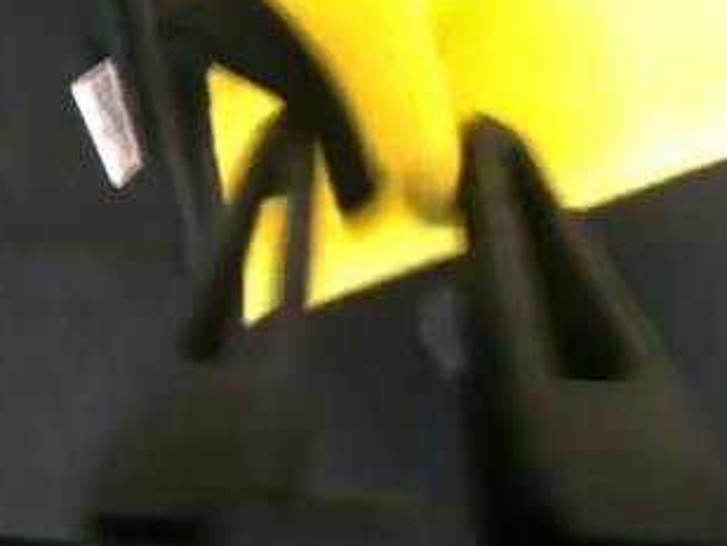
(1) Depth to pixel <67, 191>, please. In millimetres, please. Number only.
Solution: 180
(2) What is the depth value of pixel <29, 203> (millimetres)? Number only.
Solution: 178
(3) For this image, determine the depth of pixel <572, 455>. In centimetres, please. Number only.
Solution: 8.4
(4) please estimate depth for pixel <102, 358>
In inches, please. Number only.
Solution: 7.6
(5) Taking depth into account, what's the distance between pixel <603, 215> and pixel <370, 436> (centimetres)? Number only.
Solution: 9.1
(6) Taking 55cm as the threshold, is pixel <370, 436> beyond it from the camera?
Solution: No.
